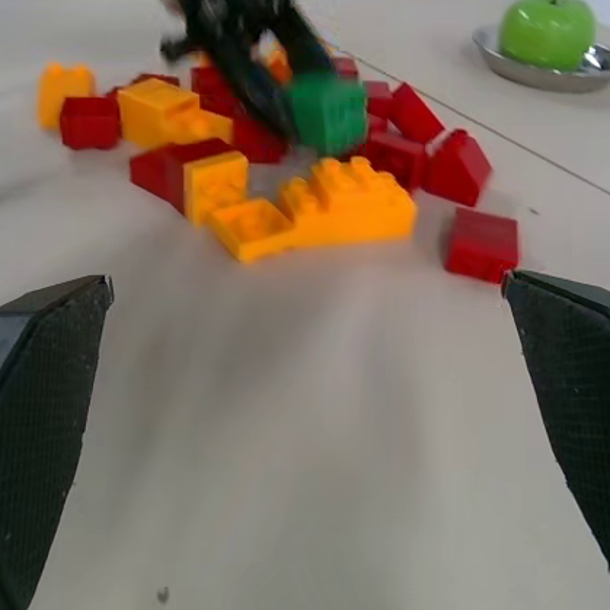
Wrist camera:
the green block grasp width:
38 mm
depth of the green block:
291 mm
